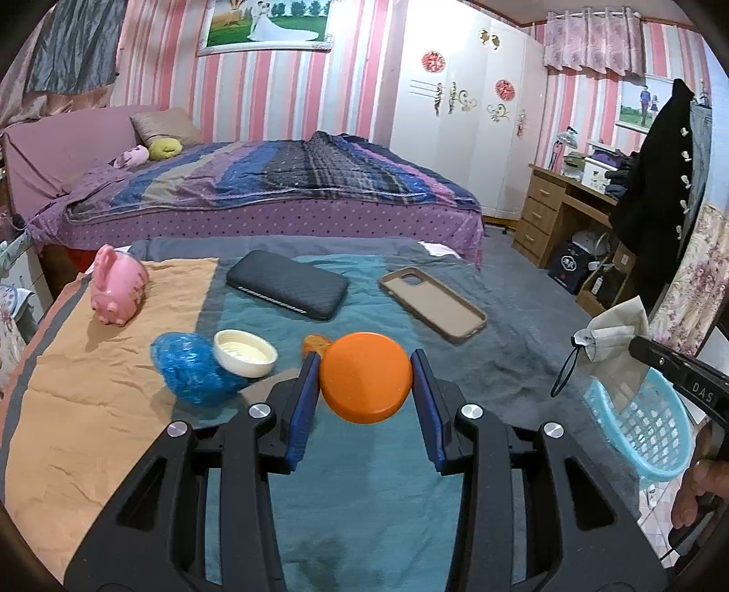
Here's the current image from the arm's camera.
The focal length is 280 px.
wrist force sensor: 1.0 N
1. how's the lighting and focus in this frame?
Bright, even light; mostly sharp.
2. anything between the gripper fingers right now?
Yes, a round orange object is between the two fingertips.
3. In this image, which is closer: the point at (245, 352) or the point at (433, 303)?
the point at (245, 352)
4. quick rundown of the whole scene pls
It's a bedroom with pink striped wallpaper, a bed, a white wardrobe and a wooden desk. A large cloth in tan and teal is spread in front of the bed, with a pink pig, a black rectangular item, a tan tray and a few other things on it. On the right, a hand is holding a black device next to a light blue basket.
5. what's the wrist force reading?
The wrist force sensor reads 1.0 N.
